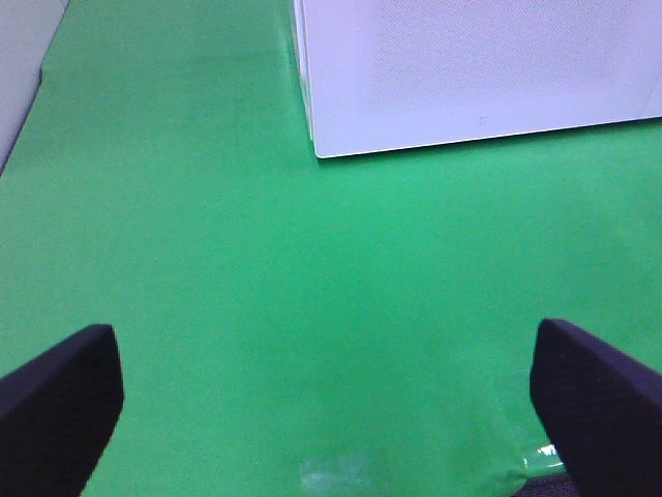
How far are the tips of the gripper jaws from the white microwave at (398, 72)? (in millimetres)
Roughly 373 mm.

The green cloth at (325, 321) — how far ahead of the fingertips along the approach axis? (in millimetres)
Roughly 254 mm.

